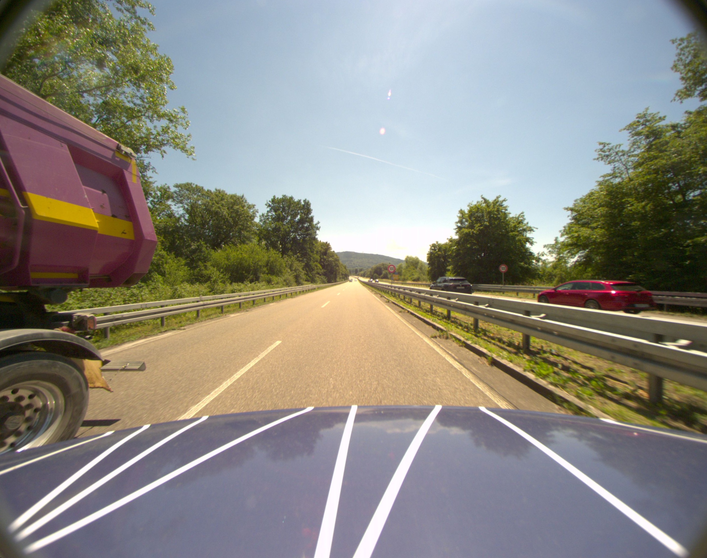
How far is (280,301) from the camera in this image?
1985 cm

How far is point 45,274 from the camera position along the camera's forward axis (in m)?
2.24

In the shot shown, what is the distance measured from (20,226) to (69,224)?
0.28 m

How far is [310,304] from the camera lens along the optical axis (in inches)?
680

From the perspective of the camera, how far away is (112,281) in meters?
3.11

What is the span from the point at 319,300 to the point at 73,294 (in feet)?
59.7

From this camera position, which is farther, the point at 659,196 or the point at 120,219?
the point at 659,196

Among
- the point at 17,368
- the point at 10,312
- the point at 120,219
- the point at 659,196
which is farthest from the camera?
the point at 659,196

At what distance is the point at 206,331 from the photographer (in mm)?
8650

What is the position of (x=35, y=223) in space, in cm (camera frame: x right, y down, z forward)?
(-260, -48, 202)

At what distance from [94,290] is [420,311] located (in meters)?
11.0

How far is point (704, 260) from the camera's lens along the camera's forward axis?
11.0m

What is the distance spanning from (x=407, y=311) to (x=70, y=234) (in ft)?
35.5

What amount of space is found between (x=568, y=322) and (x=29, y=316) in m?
13.6

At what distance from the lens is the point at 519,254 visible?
1303 inches

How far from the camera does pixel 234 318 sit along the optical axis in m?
11.5

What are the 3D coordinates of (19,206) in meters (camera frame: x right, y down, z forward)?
(-2.65, -0.59, 1.96)

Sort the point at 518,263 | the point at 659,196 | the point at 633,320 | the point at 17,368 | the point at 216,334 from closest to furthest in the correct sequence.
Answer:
the point at 17,368, the point at 216,334, the point at 633,320, the point at 659,196, the point at 518,263

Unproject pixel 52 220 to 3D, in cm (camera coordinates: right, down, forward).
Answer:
(-257, -52, 211)

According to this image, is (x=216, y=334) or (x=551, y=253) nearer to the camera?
(x=216, y=334)

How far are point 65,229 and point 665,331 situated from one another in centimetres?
1402

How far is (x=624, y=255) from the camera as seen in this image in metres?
13.7
